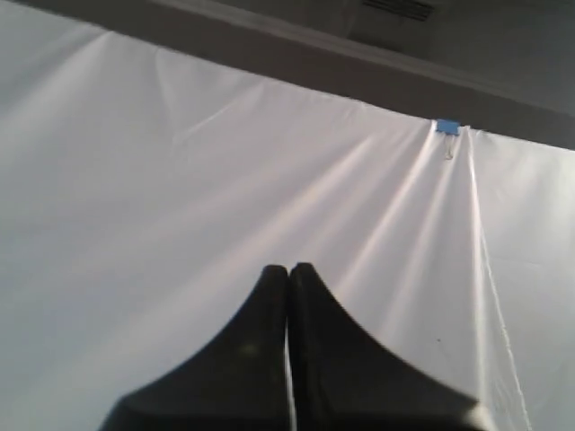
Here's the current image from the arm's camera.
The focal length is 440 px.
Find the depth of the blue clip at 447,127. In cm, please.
90
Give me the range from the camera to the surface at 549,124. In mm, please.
2143
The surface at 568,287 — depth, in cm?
90
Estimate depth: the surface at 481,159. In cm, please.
91
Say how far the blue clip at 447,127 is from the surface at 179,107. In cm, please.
53
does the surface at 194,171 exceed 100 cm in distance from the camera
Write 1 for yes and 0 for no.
0
